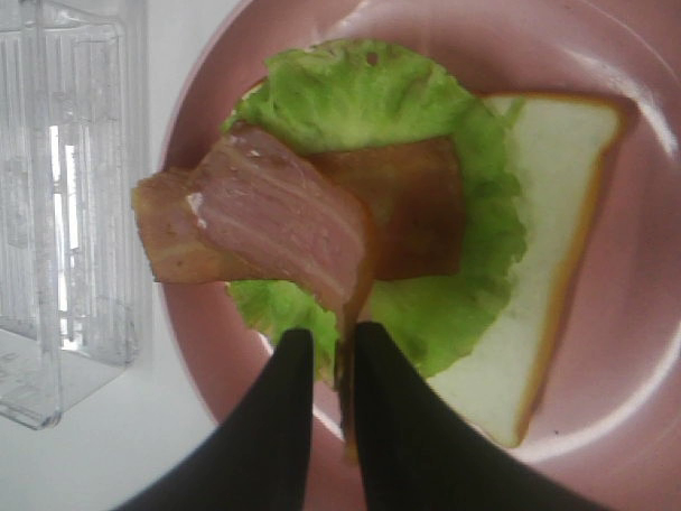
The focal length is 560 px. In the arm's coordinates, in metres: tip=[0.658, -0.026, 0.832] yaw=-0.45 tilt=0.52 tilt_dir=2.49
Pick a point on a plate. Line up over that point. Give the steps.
Plate: at (599, 34)
Spot straight below the gripper: (417, 277)
Gap right in the image ≈ 0.039 m
Gap up in the image ≈ 0.072 m
Image right, in the arm's axes = (cos(yaw), sin(yaw)) = (cos(-0.45), sin(-0.45)) = (0.900, -0.435)
Image up, in the arm's axes = (-sin(yaw), cos(yaw)) = (0.435, 0.900)
Move = gap right × image right + gap up × image up = 0.039 × (0.900, -0.435) + 0.072 × (0.435, 0.900) = (0.066, 0.048) m
Target = tip + move = (0.658, -0.026) + (0.066, 0.048) = (0.724, 0.022) m
Length of the move = √(0.066² + 0.048²) = 0.082 m
Lined up before the move (within 0.02 m)? 0.082 ≥ 0.02, so no
